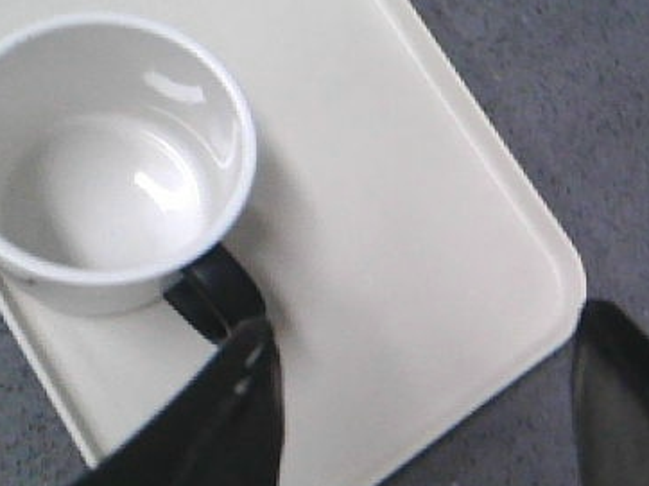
The remaining forward travel before the fingers are even with the mug seen at (97,135) is 24.9 cm.
Relative to the gripper, the mug seen at (97,135) is on the left.
